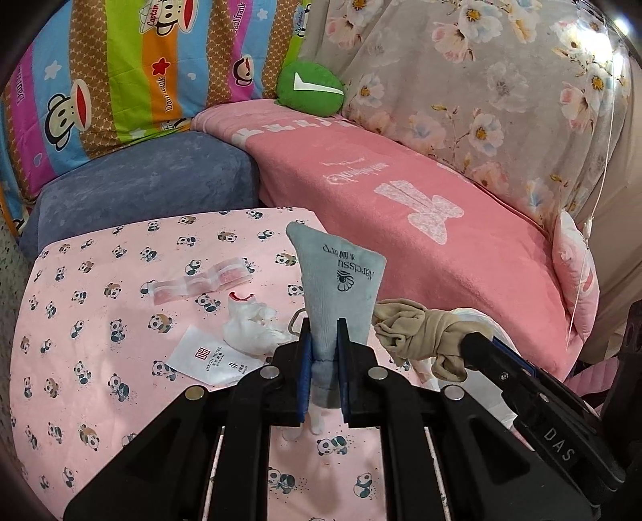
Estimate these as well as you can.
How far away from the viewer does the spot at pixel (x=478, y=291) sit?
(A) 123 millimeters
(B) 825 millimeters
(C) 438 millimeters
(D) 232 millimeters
C
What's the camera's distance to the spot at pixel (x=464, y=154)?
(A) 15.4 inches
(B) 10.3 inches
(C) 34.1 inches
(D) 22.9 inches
C
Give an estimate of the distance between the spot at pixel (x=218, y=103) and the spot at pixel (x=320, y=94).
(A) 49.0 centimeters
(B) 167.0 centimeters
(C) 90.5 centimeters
A
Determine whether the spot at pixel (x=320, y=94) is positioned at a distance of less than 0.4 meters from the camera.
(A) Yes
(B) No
B
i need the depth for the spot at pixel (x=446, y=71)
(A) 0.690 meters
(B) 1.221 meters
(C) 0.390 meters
A
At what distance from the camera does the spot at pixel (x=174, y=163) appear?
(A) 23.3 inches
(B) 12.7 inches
A
